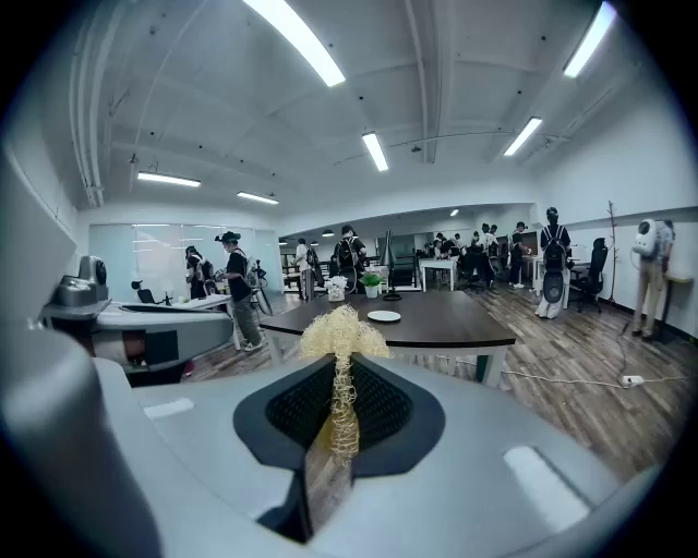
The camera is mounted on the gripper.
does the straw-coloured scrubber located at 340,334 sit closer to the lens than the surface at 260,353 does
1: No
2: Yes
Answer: 2
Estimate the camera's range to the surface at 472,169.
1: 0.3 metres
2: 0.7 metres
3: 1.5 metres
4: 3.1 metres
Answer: 4
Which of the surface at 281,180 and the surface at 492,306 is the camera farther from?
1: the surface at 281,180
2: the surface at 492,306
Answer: 1
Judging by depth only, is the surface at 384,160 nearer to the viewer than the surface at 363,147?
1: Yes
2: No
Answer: 1
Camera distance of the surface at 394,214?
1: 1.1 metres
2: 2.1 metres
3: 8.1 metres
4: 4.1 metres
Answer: 4
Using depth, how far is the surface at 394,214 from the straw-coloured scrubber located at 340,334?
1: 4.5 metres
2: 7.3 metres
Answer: 1
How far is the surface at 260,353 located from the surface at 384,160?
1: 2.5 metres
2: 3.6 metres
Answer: 2
